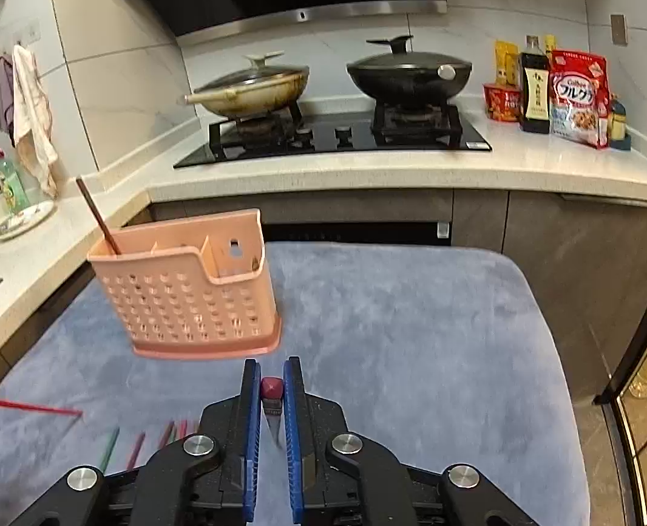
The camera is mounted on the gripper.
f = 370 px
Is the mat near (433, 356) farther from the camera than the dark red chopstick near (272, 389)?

yes

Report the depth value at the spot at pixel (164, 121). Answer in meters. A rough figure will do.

roughly 1.08 m

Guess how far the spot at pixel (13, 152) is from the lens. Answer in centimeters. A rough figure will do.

roughly 78 cm

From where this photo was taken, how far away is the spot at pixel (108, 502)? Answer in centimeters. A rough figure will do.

roughly 5 cm

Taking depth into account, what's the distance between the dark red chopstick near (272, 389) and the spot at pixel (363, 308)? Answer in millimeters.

roughly 350 mm

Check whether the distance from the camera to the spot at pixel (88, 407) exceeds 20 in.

no

